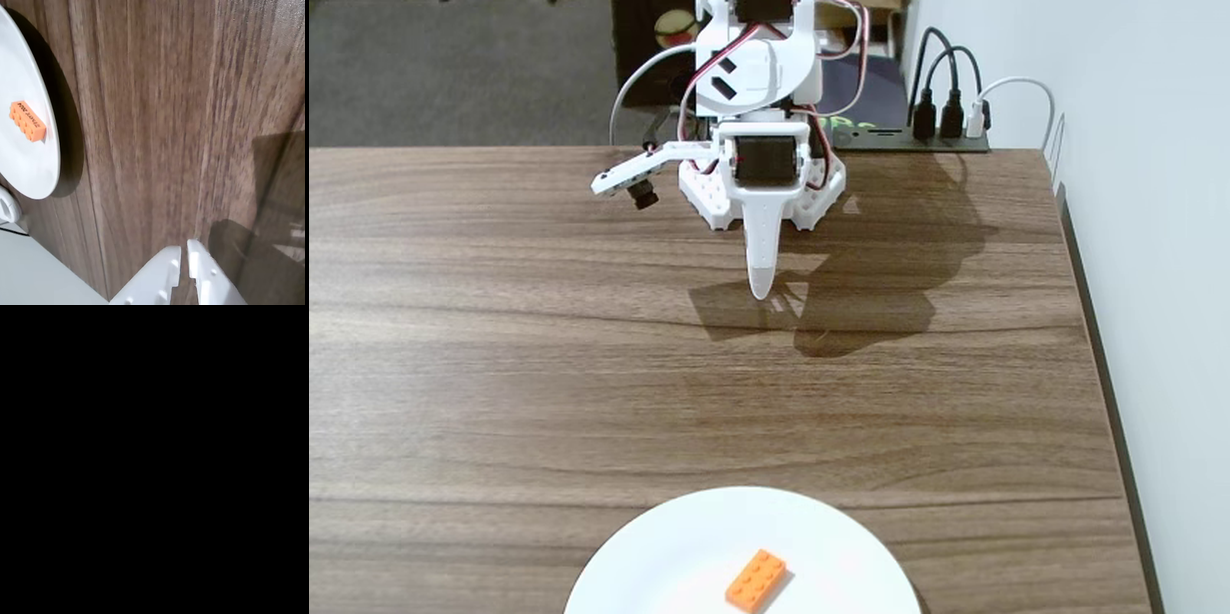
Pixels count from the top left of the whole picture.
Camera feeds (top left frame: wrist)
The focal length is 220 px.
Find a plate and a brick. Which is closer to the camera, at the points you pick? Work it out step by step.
Plate: pixel (10, 159), depth ≈ 27.6 cm
Brick: pixel (28, 121), depth ≈ 20.2 cm
Comparison: 20.2 < 27.6
Closer to the camera: brick
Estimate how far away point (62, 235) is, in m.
0.314
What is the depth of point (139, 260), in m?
0.210
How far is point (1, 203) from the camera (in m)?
0.387
